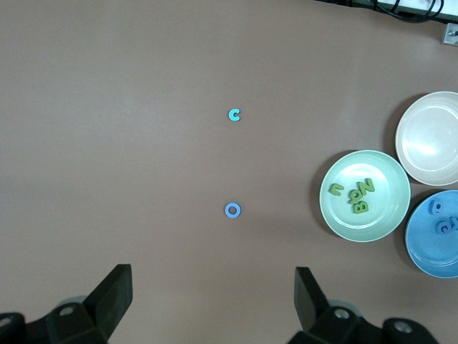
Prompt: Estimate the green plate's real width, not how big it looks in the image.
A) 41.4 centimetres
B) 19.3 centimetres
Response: B

